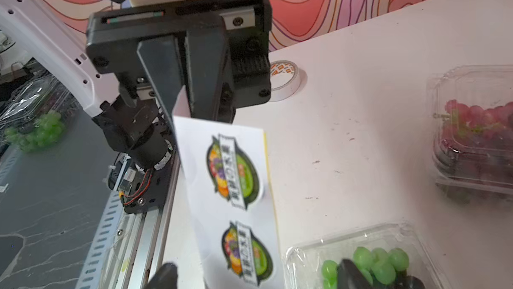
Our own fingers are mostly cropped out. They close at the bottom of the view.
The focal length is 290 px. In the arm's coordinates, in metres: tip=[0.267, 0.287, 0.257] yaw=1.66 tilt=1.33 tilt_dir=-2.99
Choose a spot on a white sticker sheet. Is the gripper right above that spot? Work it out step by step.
White sticker sheet: at (223, 152)
Where the gripper would land: (260, 276)
Error right in the image ~ 0.000 m
Error up in the image ~ 0.013 m
Image right, in the arm's axes = (cos(yaw), sin(yaw)) = (cos(1.66), sin(1.66)) = (-0.089, 0.996)
Image up, in the arm's axes = (-sin(yaw), cos(yaw)) = (-0.996, -0.089)
Move = error right * image right + error up * image up = 0.000 * (-0.089, 0.996) + 0.013 * (-0.996, -0.089) = (-0.013, -0.001) m
New position = tip + move = (0.267, 0.287) + (-0.013, -0.001) = (0.254, 0.286) m
Length of the move = sqrt((-0.013)**2 + (-0.001)**2) = 0.013 m
Lined up (within 0.02 m)? 0.013 < 0.02, so yes
